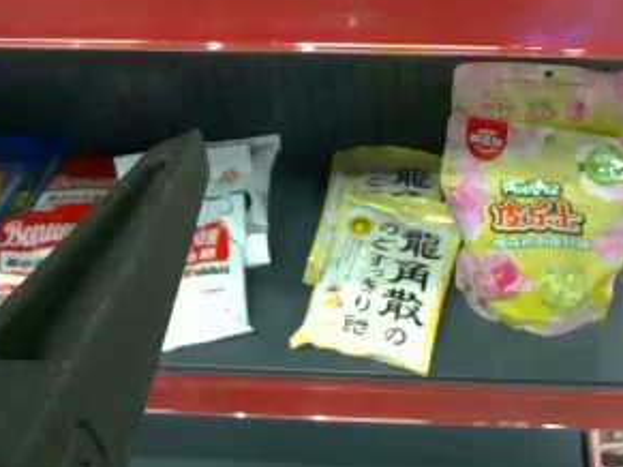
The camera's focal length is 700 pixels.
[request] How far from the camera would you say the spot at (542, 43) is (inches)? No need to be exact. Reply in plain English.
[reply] Roughly 13 inches from the viewpoint.
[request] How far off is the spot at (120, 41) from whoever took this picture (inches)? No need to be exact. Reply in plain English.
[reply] 14 inches.
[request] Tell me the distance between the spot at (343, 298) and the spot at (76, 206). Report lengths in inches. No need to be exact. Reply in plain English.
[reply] It comes to 12 inches.
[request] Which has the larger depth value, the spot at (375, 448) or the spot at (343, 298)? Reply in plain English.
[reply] I think the spot at (375, 448).
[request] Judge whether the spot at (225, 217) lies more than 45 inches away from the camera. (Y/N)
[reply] N.
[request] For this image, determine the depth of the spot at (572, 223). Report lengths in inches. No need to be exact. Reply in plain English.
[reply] It's 22 inches away.
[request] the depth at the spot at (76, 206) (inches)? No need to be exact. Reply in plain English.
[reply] Depth: 31 inches.
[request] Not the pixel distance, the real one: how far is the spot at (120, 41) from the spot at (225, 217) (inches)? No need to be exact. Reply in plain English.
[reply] It comes to 15 inches.
